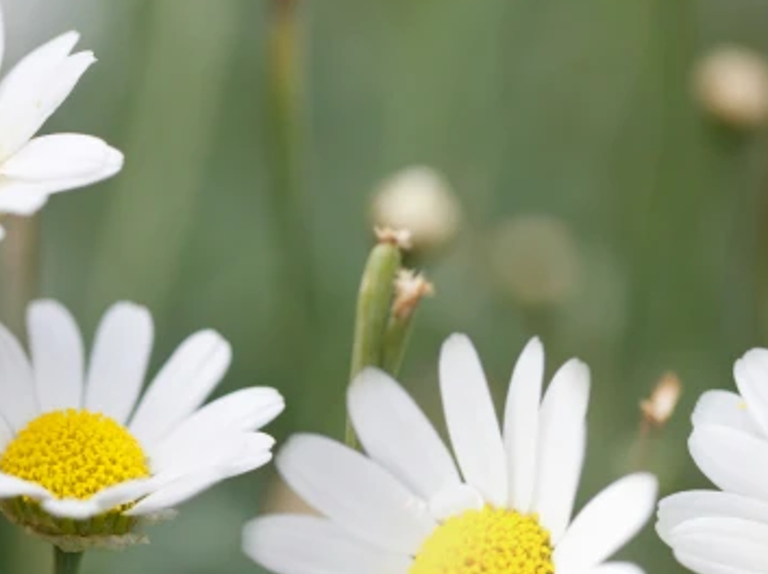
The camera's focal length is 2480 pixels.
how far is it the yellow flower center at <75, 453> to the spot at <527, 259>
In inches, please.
Roughly 6.3 inches in a straight line.

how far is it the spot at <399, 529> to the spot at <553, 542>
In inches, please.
Roughly 0.6 inches in a straight line.

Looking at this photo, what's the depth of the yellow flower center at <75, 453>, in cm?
About 21.4 centimeters.

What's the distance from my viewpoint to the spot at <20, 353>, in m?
I'd say 0.222 meters.

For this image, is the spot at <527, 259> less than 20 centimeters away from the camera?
No

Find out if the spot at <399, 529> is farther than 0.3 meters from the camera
No

